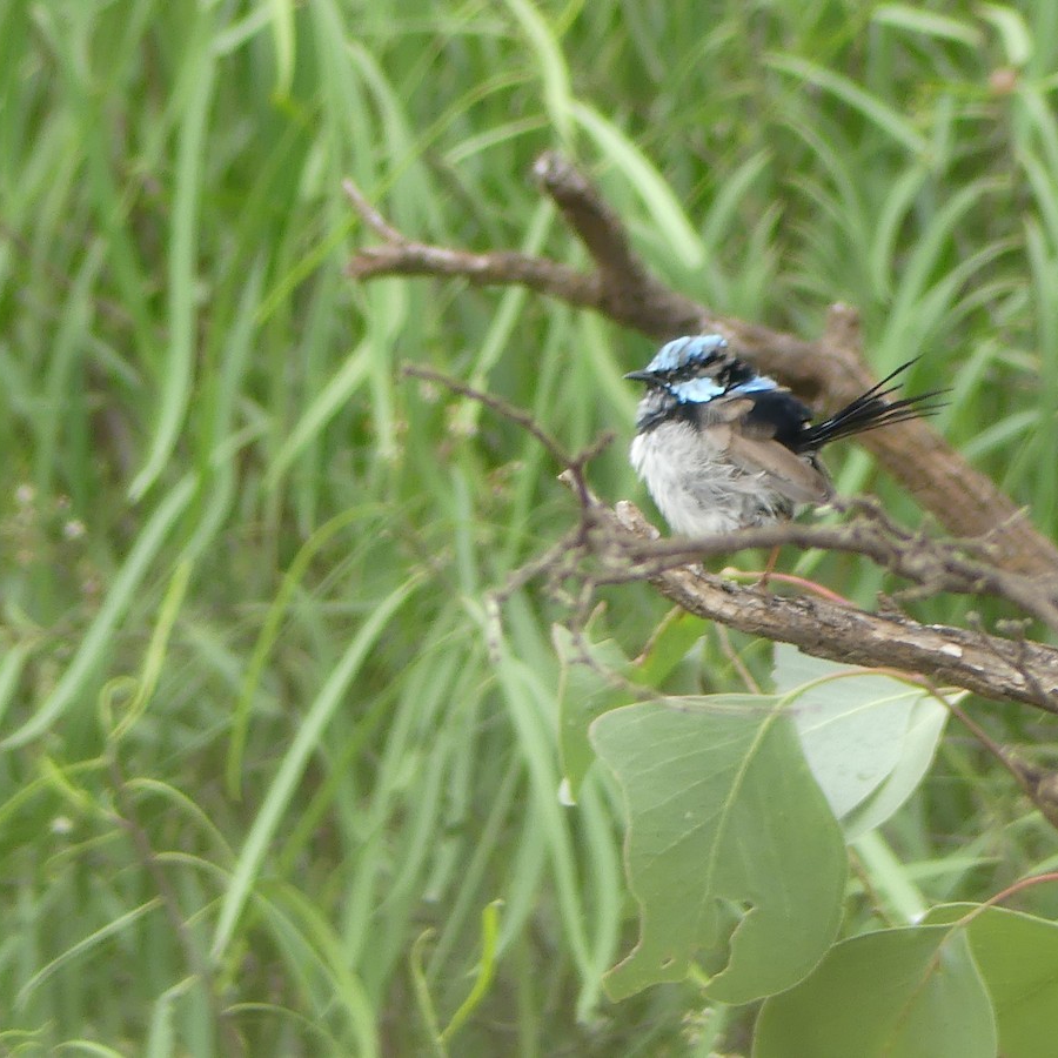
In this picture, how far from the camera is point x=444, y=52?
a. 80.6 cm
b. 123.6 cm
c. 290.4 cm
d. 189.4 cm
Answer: a.
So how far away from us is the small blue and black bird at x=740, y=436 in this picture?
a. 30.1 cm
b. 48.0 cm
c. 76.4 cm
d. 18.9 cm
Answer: c.
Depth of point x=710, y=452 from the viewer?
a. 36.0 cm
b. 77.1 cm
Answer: b.
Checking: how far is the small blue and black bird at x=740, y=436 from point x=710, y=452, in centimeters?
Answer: 1.3 cm
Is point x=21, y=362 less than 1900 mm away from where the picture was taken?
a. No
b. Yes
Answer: b.
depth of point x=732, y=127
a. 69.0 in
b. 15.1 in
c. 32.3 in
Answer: c.
